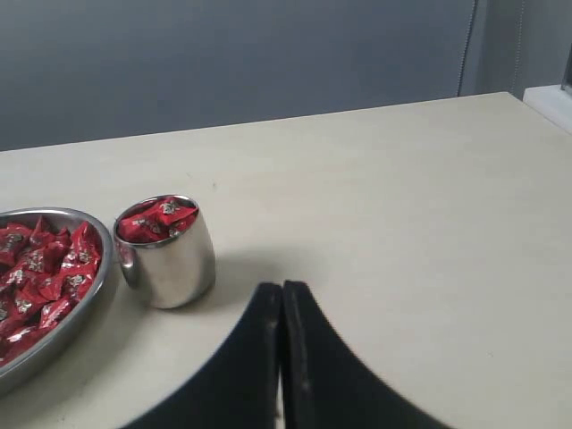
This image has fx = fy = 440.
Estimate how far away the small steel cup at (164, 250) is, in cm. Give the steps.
True size ~ 9.0 cm
Edges: (148, 200), (182, 304)
Size in pixels = sqrt((182 - 148)**2 + (304 - 200)**2) = 109 px
Distance = focal length * true size / size in pixels = 440 * 9.0 / 109 = 36.3 cm
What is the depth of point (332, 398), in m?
0.066
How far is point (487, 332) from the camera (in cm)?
32.1
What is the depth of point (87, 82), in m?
0.886
